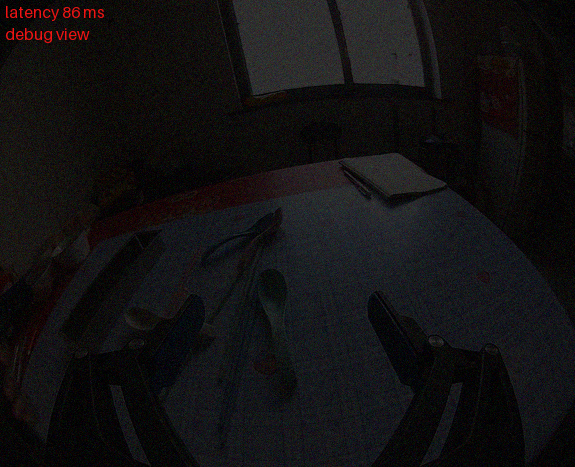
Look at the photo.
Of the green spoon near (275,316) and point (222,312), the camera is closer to the green spoon near (275,316).
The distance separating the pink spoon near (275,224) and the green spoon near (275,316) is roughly 7.0 in.
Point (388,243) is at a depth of 11.9 in.
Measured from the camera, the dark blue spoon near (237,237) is 14.4 in away.
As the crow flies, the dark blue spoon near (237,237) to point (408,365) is 13.0 in.
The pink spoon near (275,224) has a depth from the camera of 14.4 in.
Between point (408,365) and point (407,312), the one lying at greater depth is point (407,312).
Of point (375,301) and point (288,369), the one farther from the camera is point (288,369).
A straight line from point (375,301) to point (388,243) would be 9.1 in long.
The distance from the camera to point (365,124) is 47.6 in.
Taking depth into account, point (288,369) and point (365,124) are 56.3 in apart.
